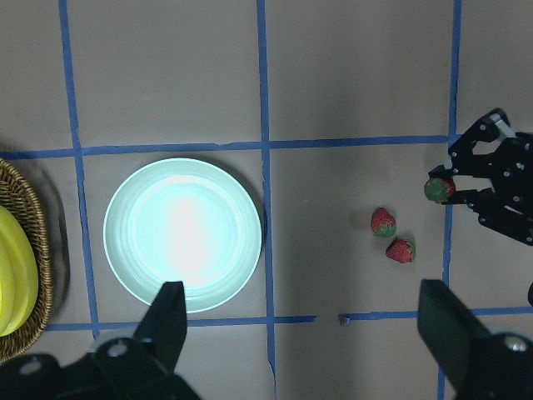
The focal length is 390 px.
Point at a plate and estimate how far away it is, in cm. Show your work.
Location: (181, 221)
Edges: (105, 218), (259, 249)
Size in pixels = √((259 − 105)² + (249 − 218)²) = 157 px
Actual size ≈ 19.6 cm
Depth = focal length × actual size ÷ size in pixels = 390 × 19.6 ÷ 157 = 48.7 cm
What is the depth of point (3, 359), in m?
0.49
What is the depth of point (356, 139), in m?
0.49
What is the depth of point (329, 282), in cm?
52.1
